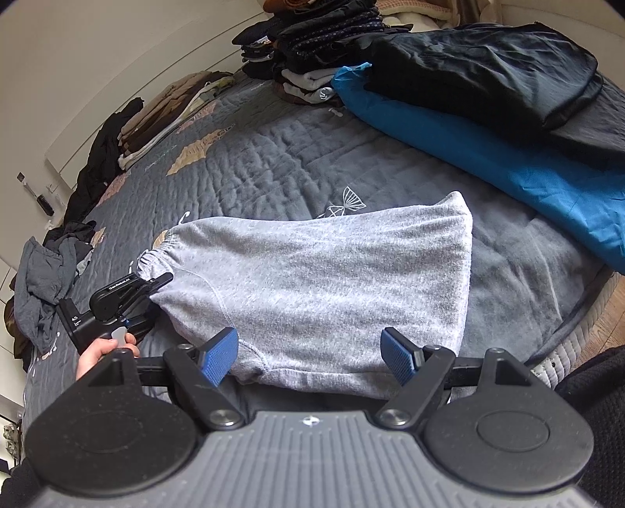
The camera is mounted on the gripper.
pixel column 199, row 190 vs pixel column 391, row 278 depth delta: 37.7 centimeters
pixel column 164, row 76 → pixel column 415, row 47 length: 169.0 centimeters
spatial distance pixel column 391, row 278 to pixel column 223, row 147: 64.9 centimeters
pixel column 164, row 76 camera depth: 136.2 centimeters
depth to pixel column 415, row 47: 33.7 centimeters
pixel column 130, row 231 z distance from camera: 68.5 centimeters
